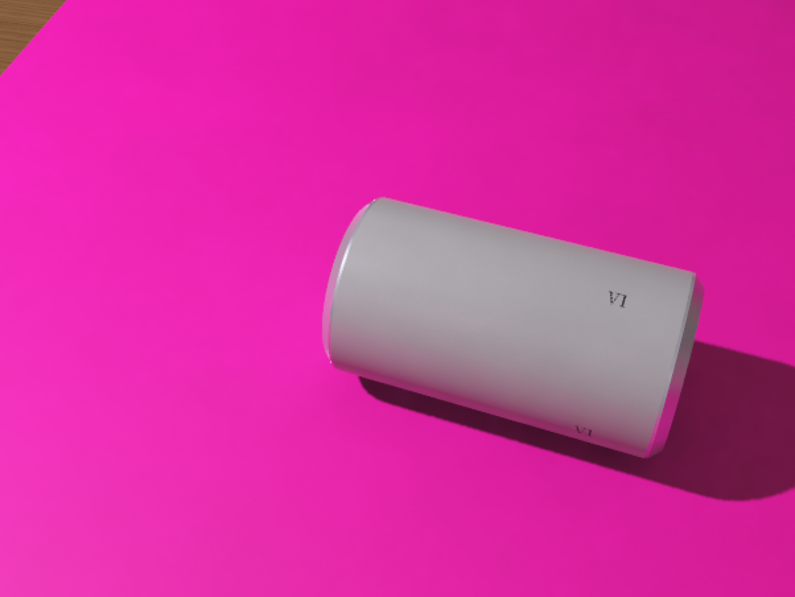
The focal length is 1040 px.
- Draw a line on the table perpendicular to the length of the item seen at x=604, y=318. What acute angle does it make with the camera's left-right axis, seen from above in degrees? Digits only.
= 71
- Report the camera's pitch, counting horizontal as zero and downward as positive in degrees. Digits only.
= 46
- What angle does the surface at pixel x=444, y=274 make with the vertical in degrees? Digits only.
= 65
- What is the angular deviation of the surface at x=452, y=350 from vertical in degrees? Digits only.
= 22
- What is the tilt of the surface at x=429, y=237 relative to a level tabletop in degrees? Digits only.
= 2
